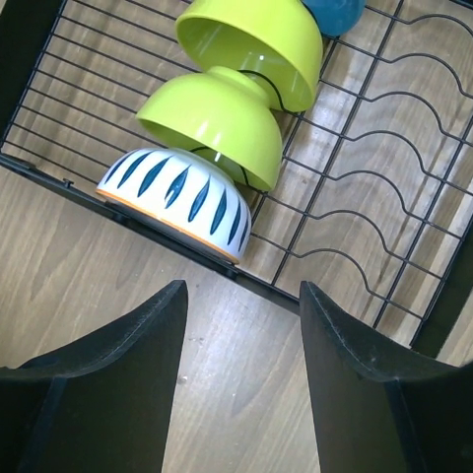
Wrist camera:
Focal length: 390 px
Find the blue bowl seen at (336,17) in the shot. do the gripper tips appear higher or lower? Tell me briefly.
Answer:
The gripper tips are lower in the shot.
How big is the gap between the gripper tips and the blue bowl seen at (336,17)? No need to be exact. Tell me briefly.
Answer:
Something like 24 cm.
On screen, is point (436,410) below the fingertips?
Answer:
Yes.
